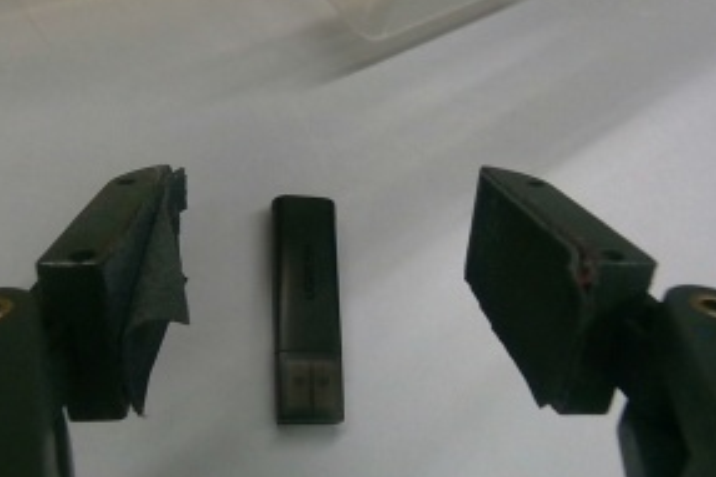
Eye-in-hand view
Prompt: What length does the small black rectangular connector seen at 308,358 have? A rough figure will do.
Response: 6 centimeters

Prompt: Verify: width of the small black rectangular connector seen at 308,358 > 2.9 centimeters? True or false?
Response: false

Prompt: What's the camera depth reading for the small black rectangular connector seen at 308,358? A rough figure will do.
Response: 13 centimeters

